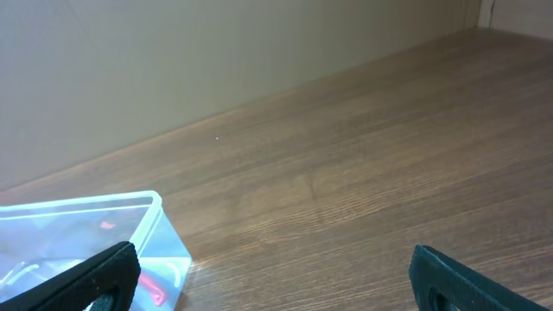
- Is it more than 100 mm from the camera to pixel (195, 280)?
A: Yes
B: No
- A
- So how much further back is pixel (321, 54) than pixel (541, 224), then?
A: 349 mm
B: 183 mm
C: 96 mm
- A
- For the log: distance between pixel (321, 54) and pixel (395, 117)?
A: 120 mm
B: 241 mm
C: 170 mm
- B
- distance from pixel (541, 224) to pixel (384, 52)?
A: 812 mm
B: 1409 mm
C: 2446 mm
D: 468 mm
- D
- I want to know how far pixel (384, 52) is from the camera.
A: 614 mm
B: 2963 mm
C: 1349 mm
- A
